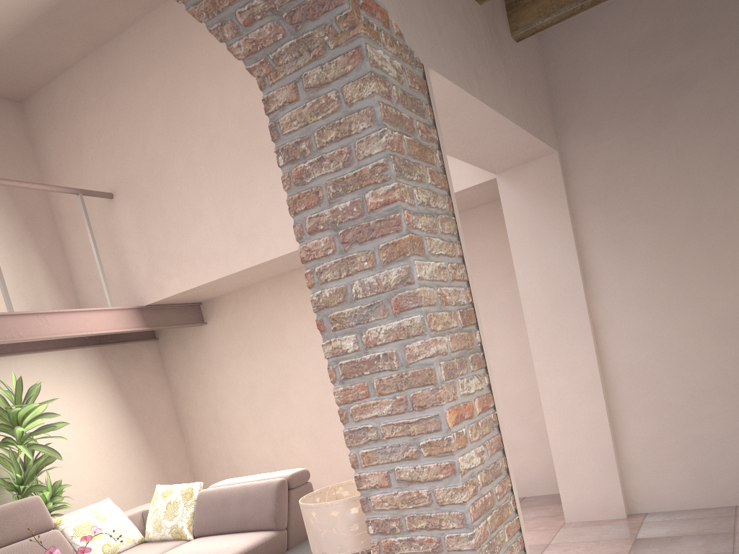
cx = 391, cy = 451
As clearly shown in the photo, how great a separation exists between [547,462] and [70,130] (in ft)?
16.2

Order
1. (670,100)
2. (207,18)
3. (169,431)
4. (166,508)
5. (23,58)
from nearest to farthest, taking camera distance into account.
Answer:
(207,18) → (670,100) → (166,508) → (23,58) → (169,431)

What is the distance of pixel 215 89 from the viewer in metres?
4.87

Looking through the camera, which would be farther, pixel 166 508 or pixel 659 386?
pixel 166 508

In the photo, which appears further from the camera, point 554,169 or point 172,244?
point 172,244

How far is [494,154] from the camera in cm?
353

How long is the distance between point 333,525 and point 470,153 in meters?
2.17

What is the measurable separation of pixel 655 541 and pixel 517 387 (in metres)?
1.80

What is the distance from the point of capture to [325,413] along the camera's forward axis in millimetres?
5901

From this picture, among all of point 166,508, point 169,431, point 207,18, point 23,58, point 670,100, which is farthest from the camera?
point 169,431

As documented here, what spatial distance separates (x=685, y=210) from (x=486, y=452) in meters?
2.31

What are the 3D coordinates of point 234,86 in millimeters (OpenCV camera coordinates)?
(-1152, -2675, 4785)

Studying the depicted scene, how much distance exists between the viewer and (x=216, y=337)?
6298mm

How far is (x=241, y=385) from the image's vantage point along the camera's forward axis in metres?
6.29

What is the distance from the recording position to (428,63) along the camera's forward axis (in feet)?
7.42

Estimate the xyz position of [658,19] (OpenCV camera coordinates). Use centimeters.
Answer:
(142, -230, 348)

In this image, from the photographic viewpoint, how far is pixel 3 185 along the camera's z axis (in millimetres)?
4772

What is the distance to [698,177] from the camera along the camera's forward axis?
3563mm

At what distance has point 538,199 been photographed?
3902 millimetres

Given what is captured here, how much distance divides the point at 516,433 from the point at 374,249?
3.29m

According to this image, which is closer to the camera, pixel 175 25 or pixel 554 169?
pixel 554 169

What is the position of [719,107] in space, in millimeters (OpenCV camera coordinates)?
(1730, -1813, 3448)

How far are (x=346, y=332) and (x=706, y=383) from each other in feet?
8.41
